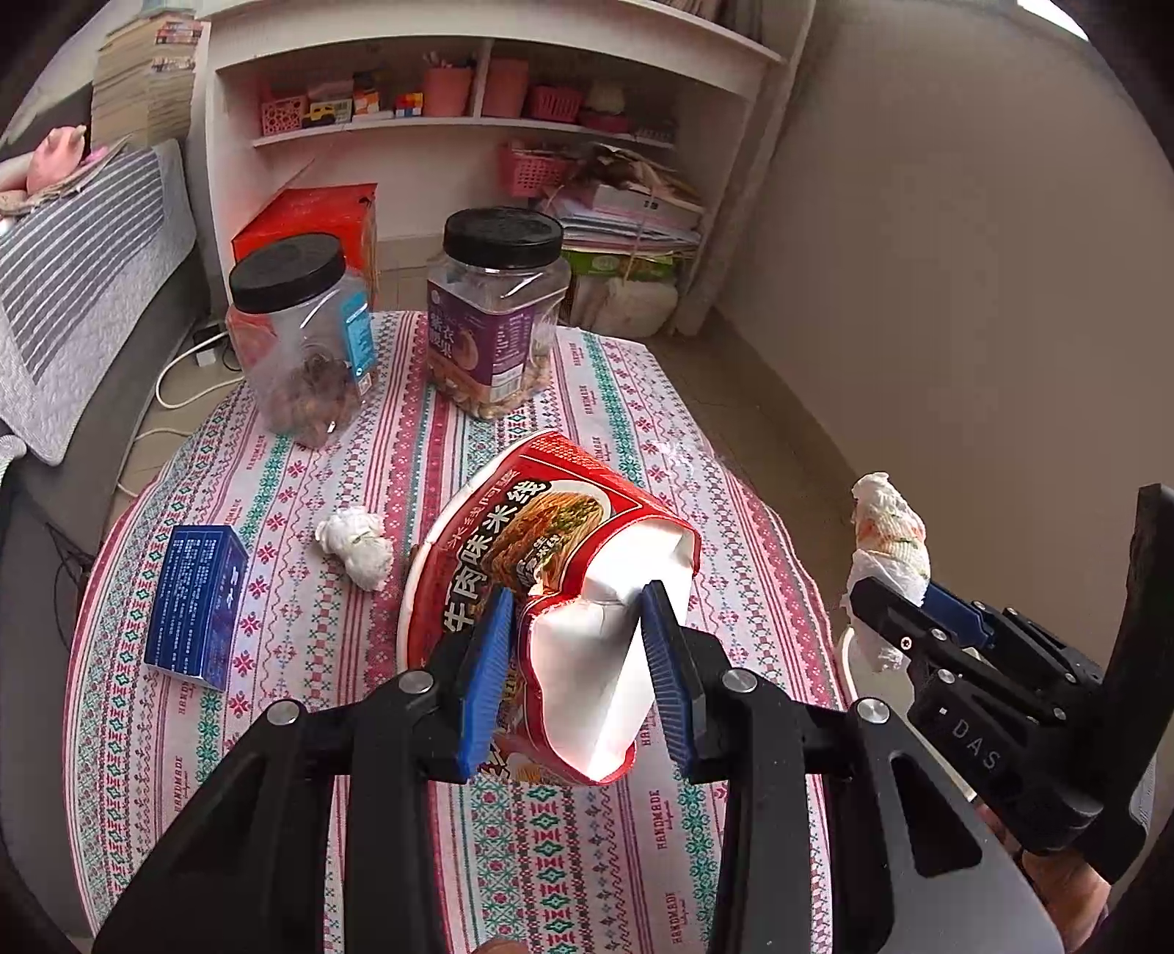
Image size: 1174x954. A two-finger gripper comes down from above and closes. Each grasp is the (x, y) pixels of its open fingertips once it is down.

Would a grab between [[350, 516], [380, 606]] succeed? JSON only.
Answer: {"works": true}

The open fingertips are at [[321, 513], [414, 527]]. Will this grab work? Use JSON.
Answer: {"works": false, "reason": "slips"}

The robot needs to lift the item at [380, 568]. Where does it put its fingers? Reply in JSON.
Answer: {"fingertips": [[339, 599], [390, 509]]}

